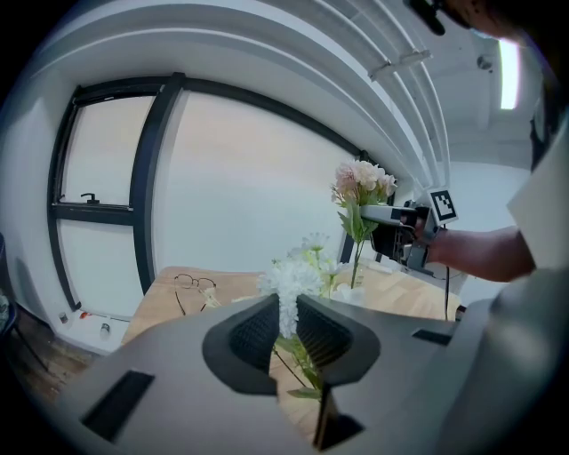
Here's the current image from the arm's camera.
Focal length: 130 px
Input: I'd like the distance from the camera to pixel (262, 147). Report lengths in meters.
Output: It's roughly 0.833 meters from the lens.
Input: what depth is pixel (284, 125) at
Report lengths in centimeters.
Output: That's 85.9 centimeters.
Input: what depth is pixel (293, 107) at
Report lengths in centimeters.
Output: It's 76.8 centimeters away.
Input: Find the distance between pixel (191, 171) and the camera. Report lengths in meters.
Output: The camera is 0.677 meters from pixel (191, 171).
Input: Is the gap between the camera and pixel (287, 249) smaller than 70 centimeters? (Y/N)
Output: N
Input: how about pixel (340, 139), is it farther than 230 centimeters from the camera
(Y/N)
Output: N
